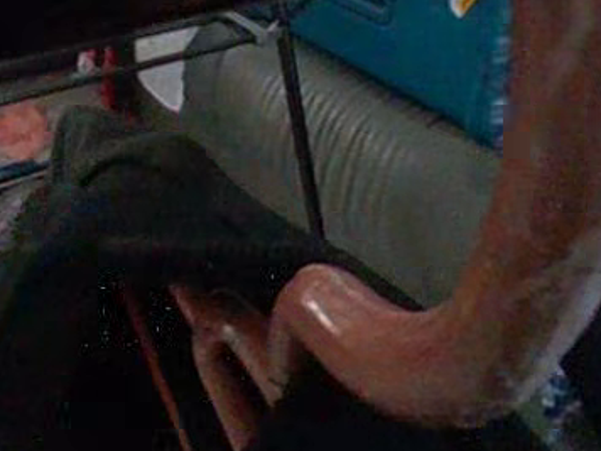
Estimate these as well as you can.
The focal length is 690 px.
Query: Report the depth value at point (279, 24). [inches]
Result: Around 30in.
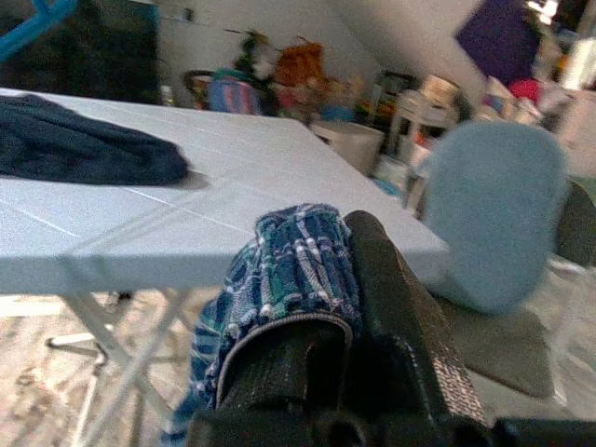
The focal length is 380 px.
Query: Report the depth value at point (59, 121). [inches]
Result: Around 20in.
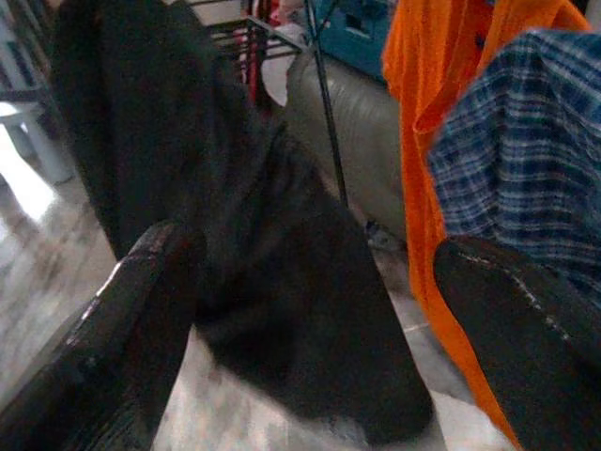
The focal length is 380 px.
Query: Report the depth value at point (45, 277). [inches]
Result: Around 42in.
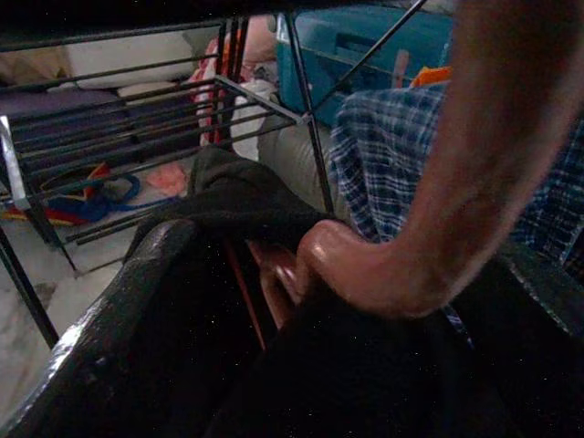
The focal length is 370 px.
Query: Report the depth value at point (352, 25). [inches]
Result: Around 30in.
